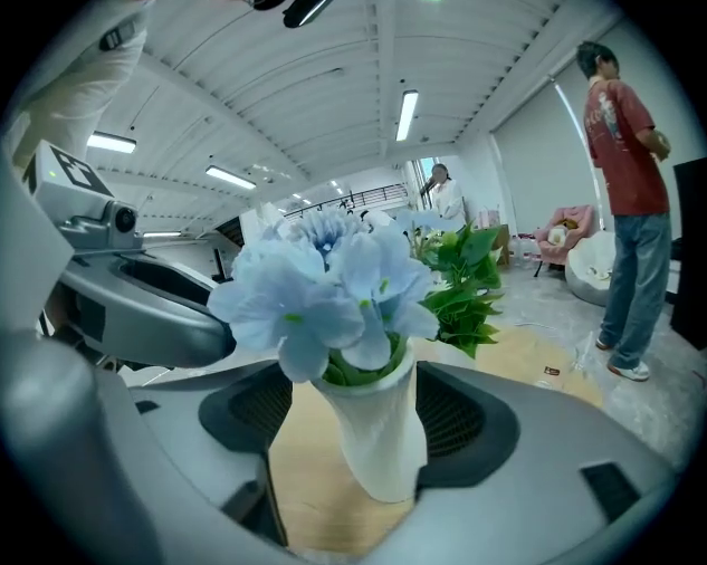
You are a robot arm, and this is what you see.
between the point at [244, 169] and the point at [236, 185] which is further from camera
Answer:
the point at [236, 185]
is the camera less than 10 centimetres away from the point at [475, 280]
Return a boolean.
Answer:
false
I want to know how far the point at [394, 144] is from the camera. Measure in cm. Round it. Say it as you would aloud.
Answer:
three hundred two centimetres
whether the point at [231, 243] is farther from the viewer than the point at [285, 127]
Return a boolean.
Answer:
true
Find the depth of the point at [477, 332]. Measure in cm. Round it. Say it as you would aloud.
Answer:
twenty-seven centimetres
From the point at [236, 185], how far is the point at [477, 332] in cm? Round it. Say it as you would aloud.
Answer:
four hundred seventy-three centimetres
